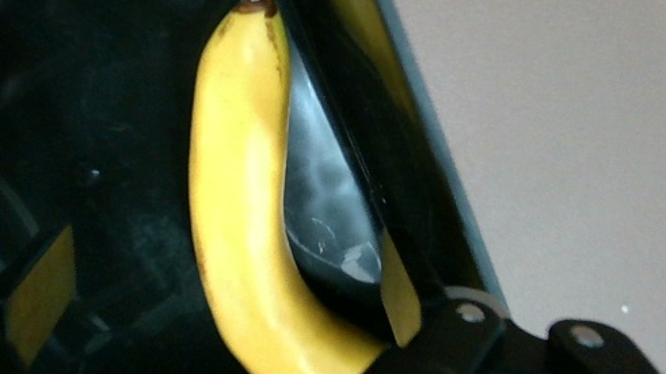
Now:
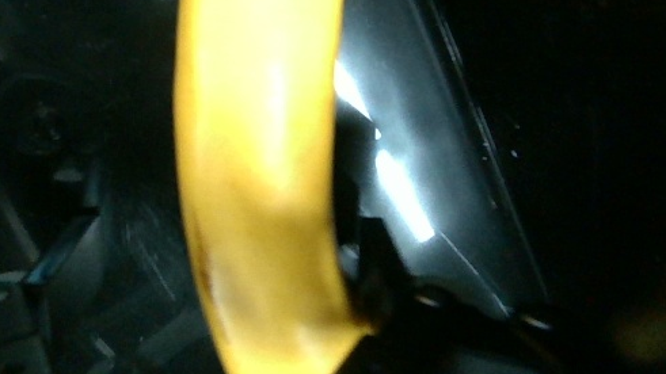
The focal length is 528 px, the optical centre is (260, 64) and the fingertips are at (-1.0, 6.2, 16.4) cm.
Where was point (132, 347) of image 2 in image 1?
[126, 322]
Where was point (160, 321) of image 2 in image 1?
[151, 302]
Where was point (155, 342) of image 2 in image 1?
[147, 318]
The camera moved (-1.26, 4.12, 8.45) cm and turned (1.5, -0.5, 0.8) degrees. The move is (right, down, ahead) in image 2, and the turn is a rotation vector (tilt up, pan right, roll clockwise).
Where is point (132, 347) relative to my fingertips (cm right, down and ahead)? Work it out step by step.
Match in image 1: (126, 322)
Lens distortion: small
Corrected for the turn = (126, 322) rotated by (-1.5, 0.5, -0.8) degrees = (133, 341)
Shift in y = 341 - 347 = -6 px, too small to triangulate
Depth by eye ~ 15.5 cm
Right of the camera = (x - centre x) * depth / focal length = (132 - 260) * 15.5 / 528 = -3.8 cm
Down from the camera = (y - centre y) * depth / focal length = (347 - 64) * 15.5 / 528 = 8.3 cm
From the fingertips = (right, down, depth) - fingertips = (-3.8, 8.3, 15.5) - (-1.0, 6.2, 16.4) = (-2.8, 2.1, -0.9) cm
If I closed now, would that point be between the fingertips? no
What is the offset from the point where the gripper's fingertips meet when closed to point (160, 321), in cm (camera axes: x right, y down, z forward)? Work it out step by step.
Match in image 1: (151, 302)
Lens distortion: small
Corrected for the turn = (151, 302) rotated by (-1.5, 0.5, -0.8) degrees = (158, 320)
Shift in x = 158 - 160 = -2 px, too small to triangulate
Depth by eye ~ 15.4 cm
Right of the camera = (x - centre x) * depth / focal length = (160 - 260) * 15.4 / 528 = -2.9 cm
Down from the camera = (y - centre y) * depth / focal length = (321 - 64) * 15.4 / 528 = 7.5 cm
From the fingertips = (right, down, depth) - fingertips = (-2.9, 7.5, 15.4) - (-1.0, 6.2, 16.4) = (-1.9, 1.3, -1.0) cm
If I closed now, would that point be between the fingertips? maybe
